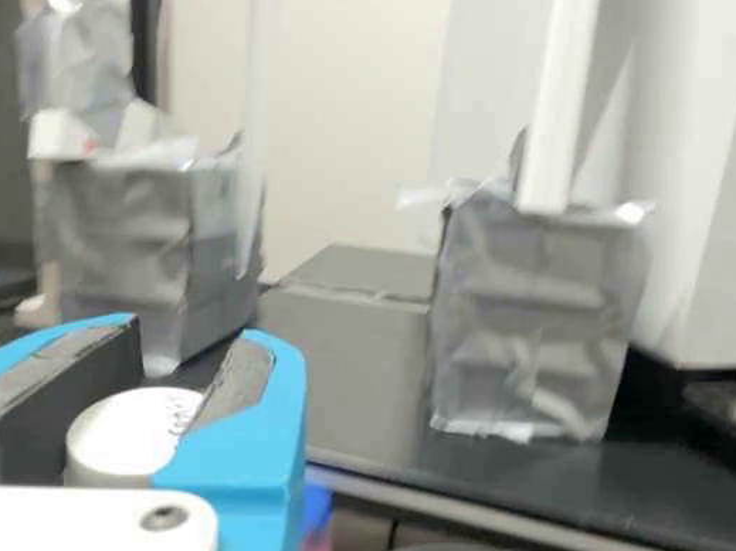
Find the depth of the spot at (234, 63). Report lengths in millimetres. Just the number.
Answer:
1131
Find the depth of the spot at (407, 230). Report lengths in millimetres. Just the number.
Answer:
1107
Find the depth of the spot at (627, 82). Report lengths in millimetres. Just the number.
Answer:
346
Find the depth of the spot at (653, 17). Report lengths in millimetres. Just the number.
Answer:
327
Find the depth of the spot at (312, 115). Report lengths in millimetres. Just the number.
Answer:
1114
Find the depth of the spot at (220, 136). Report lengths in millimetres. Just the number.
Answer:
1167
